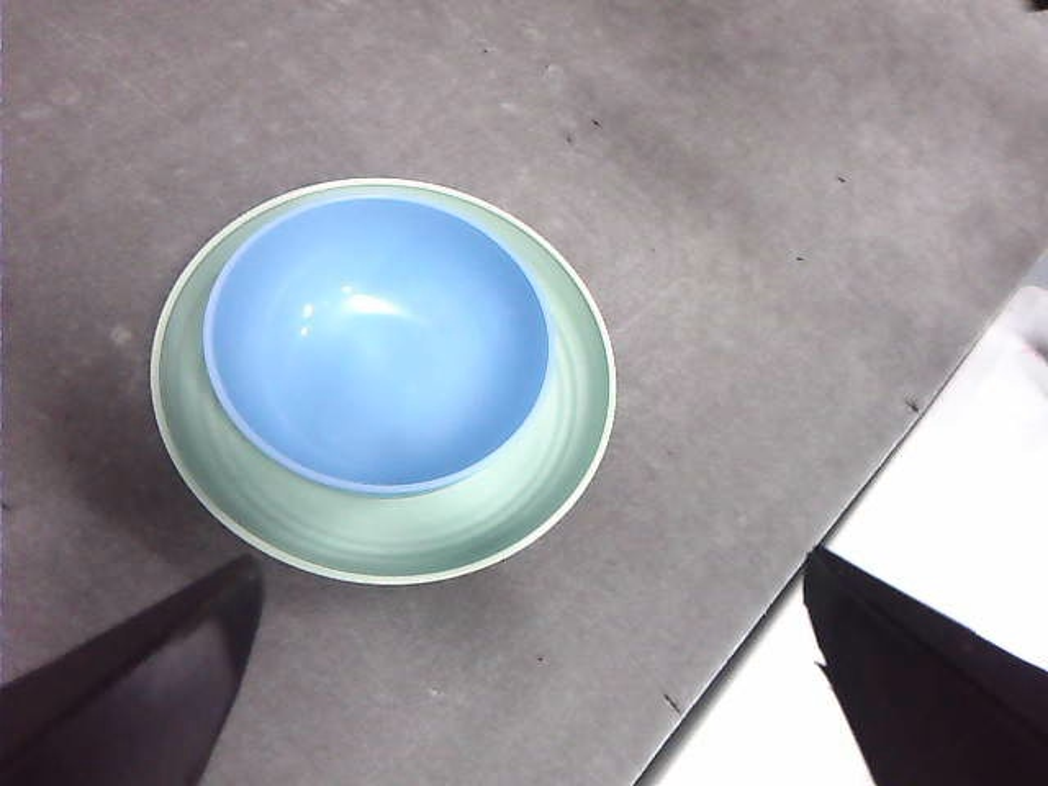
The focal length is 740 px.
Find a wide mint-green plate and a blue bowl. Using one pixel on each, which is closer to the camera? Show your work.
Wide mint-green plate: pixel (460, 528), depth ≈ 30.2 cm
Blue bowl: pixel (377, 334), depth ≈ 35.2 cm
Compare the depths: 30.2 < 35.2
Closer to the camera: wide mint-green plate
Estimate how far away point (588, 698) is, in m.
0.311
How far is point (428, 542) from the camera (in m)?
0.295
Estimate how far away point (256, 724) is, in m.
0.280
